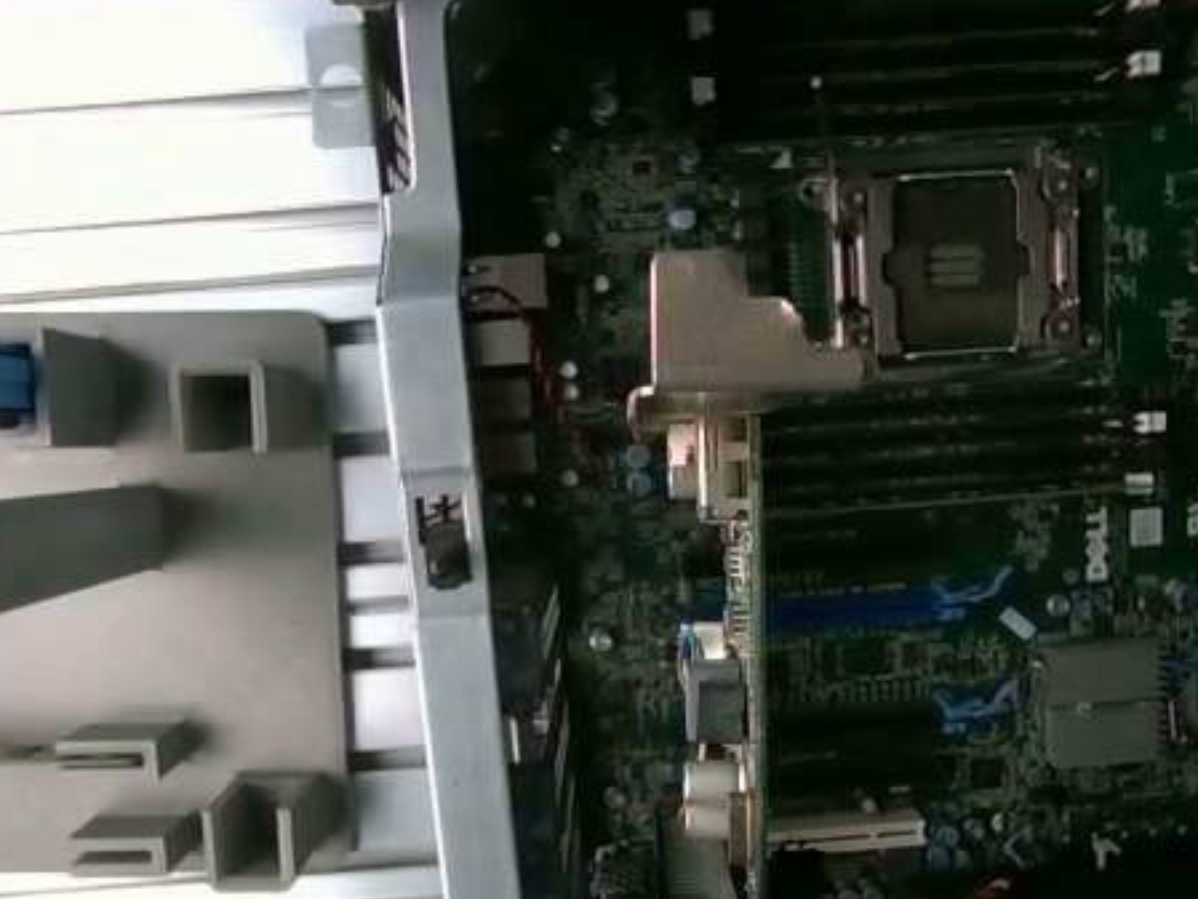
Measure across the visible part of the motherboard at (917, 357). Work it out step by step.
True span ~ 29.4 cm
Opposite edges: (911, 16), (927, 867)
Span in the image = sqrt((927 - 911)**2 + (867 - 16)**2) = 851 px
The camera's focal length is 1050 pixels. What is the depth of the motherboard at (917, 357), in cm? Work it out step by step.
Distance from the camera = focal length * true span / span in the image = 1050 * 29.4 / 851 = 36.3 cm
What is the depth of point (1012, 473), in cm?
36.5
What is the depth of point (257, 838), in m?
0.378
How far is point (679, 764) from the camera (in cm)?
38.4
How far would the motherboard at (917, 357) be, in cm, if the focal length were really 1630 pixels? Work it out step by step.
Distance from the camera = focal length * true span / span in the image = 1630 * 29.4 / 851 = 56.3 cm
